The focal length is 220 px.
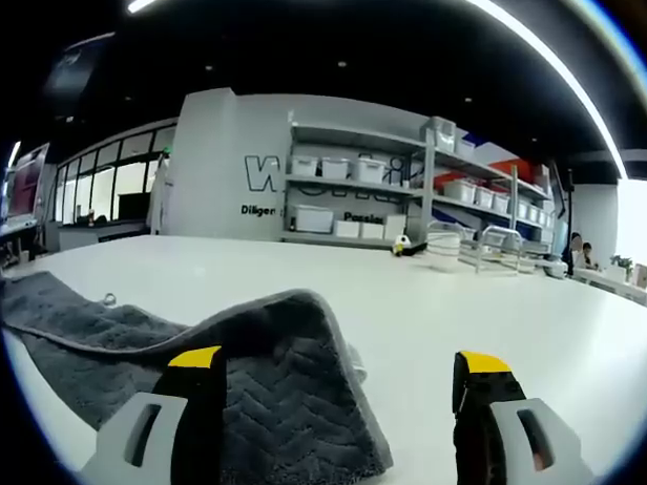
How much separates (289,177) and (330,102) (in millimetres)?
1400

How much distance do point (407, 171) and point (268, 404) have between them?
9.781 ft

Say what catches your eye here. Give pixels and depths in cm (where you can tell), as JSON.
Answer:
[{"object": "wire rack", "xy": [489, 248]}, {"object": "towel", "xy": [270, 400], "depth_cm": 12.2}]

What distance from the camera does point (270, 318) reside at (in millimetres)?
168

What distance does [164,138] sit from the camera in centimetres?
284.5

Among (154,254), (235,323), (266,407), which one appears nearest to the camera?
(266,407)

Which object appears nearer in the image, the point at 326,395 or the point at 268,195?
the point at 326,395

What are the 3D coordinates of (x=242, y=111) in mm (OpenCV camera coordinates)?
(-1106, -1755, 2458)

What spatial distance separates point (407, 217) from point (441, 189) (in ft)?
2.819

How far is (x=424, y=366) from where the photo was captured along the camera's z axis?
17.7 cm

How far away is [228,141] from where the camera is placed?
249.0 centimetres

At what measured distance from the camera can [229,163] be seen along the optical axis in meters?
2.542

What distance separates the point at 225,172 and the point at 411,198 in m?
2.406

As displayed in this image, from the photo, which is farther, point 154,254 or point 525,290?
point 154,254

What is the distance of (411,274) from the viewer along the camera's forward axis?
1.947ft

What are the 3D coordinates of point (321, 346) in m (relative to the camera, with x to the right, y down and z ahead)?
(-0.002, 0.077, 0.151)

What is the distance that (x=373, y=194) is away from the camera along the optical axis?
8.886 feet

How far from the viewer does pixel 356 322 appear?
0.280m
